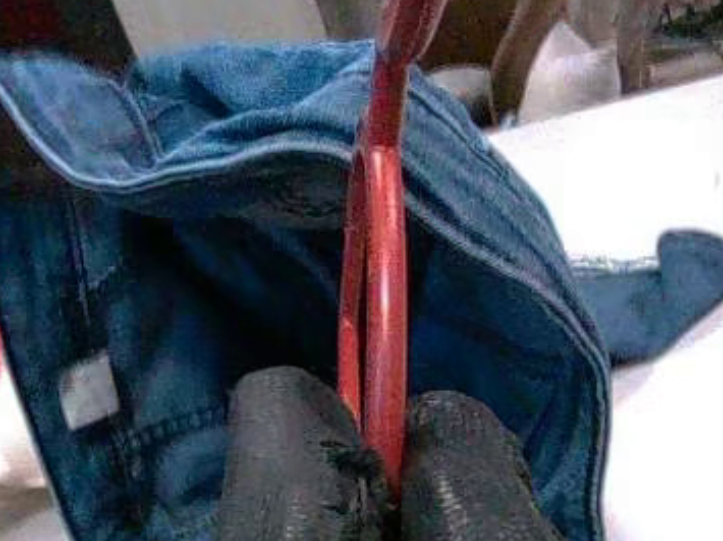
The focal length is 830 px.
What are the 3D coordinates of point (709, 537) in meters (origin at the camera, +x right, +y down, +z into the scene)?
(0.117, 0.091, 0.280)

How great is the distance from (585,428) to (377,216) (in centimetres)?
17.2

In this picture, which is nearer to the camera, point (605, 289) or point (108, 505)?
point (108, 505)

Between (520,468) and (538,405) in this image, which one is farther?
(538,405)

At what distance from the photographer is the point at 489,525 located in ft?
0.214

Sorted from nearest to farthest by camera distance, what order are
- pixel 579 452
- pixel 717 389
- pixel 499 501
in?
pixel 499 501, pixel 579 452, pixel 717 389

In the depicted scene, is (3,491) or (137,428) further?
(3,491)

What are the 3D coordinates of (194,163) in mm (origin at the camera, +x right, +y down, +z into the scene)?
(-34, -21, 166)

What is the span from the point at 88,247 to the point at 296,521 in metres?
0.243

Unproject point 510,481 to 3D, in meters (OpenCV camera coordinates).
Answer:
(0.013, 0.019, 0.072)

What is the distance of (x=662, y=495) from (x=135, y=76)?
234mm

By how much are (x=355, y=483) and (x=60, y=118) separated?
18.0 centimetres

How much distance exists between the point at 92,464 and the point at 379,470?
0.860ft

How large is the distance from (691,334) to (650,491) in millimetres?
113

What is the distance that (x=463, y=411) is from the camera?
84 mm

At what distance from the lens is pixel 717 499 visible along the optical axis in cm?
29.5

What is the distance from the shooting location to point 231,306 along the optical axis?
0.957 ft

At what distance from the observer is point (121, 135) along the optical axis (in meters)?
0.226

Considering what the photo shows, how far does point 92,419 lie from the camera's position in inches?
11.83

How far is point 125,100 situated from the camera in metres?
0.238

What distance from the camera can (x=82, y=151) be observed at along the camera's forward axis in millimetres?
212

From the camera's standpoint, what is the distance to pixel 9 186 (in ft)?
0.879

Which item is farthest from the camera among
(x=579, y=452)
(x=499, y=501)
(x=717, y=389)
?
(x=717, y=389)
